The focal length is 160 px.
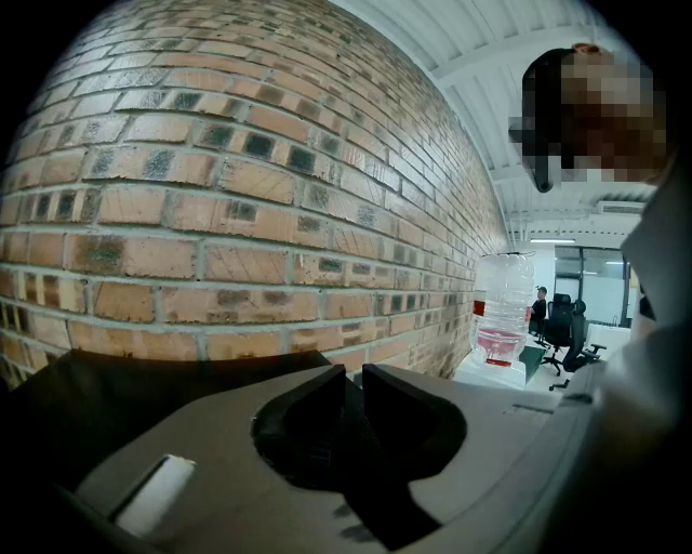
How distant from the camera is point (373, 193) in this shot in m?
0.33

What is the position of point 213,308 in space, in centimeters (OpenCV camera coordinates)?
(-18.3, 4.1, 17.8)

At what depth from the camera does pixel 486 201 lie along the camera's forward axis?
111.2 centimetres

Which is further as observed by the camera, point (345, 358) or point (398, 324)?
point (398, 324)

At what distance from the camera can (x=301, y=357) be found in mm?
231

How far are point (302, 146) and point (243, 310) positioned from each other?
0.916 ft

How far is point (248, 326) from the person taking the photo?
0.21 meters

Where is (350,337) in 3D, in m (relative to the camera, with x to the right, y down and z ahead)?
(0.000, 0.119, 0.317)

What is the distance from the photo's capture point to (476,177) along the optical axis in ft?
3.02

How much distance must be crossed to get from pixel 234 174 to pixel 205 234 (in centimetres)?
9.2

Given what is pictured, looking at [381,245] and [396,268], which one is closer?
[381,245]

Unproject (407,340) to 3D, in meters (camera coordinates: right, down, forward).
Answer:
(0.163, 0.181, 0.441)

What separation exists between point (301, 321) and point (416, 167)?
0.53 meters

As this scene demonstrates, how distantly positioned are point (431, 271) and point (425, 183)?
11.29 inches

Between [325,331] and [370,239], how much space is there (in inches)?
7.92

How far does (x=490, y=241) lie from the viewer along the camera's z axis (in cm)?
119.4

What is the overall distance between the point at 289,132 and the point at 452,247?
0.66 m

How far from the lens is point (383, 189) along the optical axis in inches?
13.53

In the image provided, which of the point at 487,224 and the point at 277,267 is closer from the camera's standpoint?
the point at 277,267

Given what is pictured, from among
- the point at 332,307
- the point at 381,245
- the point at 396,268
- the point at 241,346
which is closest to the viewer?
the point at 241,346

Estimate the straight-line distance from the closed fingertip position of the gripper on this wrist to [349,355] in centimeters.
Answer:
23.6

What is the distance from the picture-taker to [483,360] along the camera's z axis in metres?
0.51

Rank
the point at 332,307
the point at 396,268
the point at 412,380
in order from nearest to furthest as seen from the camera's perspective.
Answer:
the point at 412,380
the point at 332,307
the point at 396,268

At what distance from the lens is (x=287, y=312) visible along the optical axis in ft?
0.79

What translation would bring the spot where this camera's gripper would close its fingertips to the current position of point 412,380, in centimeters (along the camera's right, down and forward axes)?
(2.6, 0.4, -3.1)

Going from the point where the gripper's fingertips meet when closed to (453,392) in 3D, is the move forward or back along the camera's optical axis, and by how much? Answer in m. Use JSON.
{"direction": "back", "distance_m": 0.054}

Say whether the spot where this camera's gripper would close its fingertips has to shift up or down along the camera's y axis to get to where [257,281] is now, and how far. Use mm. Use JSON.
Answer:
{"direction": "up", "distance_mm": 48}
